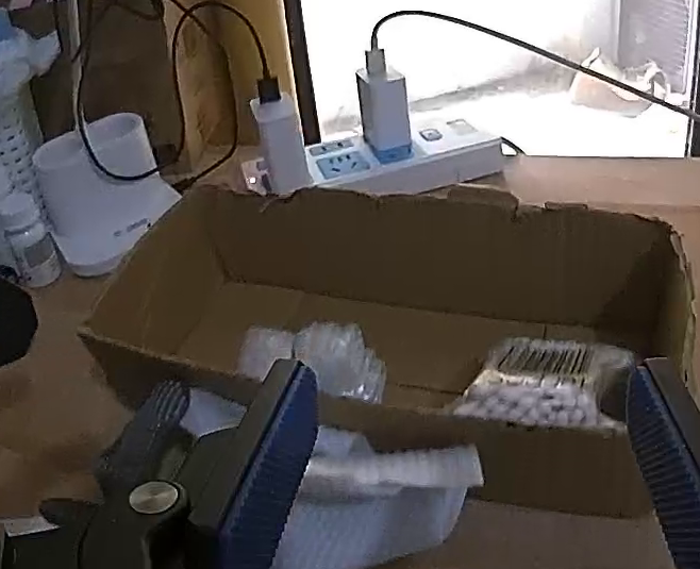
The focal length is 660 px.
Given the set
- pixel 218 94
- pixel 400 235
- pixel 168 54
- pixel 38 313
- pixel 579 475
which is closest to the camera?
pixel 579 475

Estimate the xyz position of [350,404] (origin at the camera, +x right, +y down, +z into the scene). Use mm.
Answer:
(-1, 42, 228)

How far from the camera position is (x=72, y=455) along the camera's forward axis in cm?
31.3

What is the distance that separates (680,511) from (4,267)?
1.516 ft

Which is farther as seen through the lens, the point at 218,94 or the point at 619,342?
the point at 218,94

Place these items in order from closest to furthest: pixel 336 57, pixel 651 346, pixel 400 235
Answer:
pixel 651 346 < pixel 400 235 < pixel 336 57

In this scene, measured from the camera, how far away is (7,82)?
42.3 cm

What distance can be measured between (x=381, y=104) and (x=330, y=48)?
66.69 inches

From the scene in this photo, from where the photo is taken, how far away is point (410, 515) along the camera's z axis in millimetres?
226

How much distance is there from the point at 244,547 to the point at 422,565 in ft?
0.59

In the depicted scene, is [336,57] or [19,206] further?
[336,57]

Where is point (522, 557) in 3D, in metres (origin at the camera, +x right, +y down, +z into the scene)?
(0.063, 0.109, 0.235)

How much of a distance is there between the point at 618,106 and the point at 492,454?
2.03m

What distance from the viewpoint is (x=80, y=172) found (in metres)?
0.44

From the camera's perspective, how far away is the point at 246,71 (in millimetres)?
610

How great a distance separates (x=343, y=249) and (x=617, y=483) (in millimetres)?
193

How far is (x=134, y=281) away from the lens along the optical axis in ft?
1.07

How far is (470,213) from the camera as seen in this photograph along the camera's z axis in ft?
1.03

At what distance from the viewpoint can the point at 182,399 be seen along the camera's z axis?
0.849 feet

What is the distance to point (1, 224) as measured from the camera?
1.355 feet

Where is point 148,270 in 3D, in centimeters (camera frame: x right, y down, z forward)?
(-10.7, -0.5, 33.7)

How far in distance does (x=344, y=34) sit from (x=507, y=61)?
0.56 meters

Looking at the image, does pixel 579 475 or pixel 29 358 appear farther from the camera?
pixel 29 358
